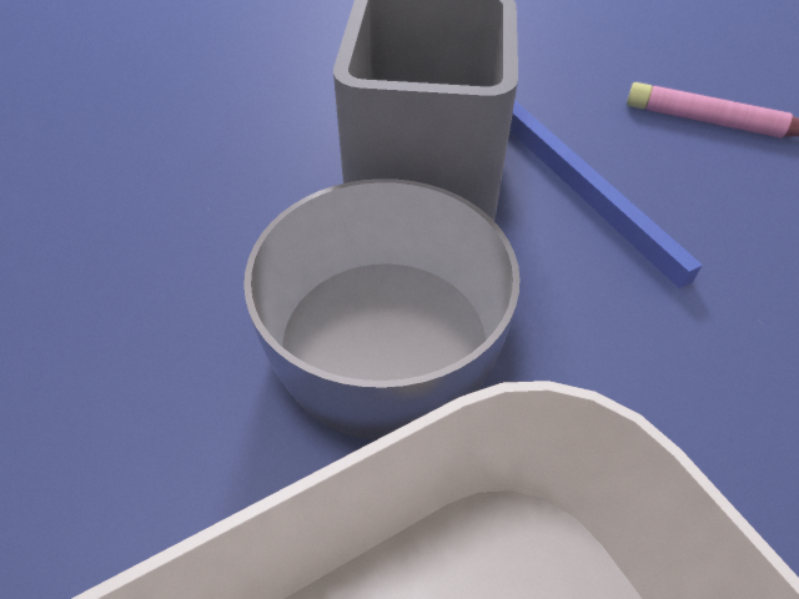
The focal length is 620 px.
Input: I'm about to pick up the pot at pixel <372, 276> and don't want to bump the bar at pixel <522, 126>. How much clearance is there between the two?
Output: ~9 centimeters
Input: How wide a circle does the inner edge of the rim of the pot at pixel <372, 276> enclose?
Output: ~10 centimeters
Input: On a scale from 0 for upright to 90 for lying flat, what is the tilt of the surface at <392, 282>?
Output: ~90°
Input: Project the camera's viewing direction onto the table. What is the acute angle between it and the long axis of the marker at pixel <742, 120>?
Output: ~69°
